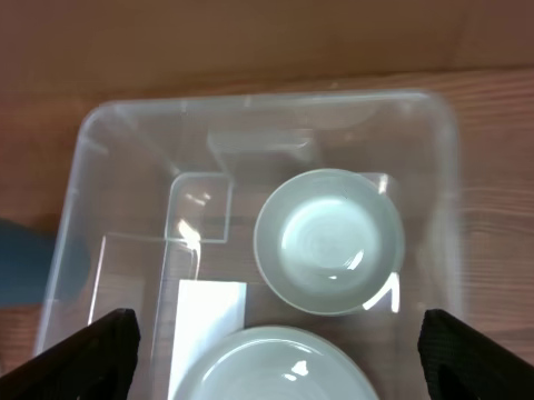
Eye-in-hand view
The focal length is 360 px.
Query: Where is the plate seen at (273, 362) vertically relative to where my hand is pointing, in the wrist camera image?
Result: Target offset 19.4 centimetres down.
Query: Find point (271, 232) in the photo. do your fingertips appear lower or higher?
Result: The fingertips are lower in the photo.
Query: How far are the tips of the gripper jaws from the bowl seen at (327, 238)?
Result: Roughly 23.4 centimetres.
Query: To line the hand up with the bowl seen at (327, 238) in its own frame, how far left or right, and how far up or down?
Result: The alignment correction needed for the bowl seen at (327, 238) in gripper coordinates is 4.7 centimetres to the right and 9.6 centimetres down.
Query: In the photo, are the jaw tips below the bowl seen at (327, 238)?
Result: Yes.
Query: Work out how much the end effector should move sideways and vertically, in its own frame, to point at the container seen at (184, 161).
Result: Move the gripper 9.3 centimetres to the left and 4.7 centimetres down.
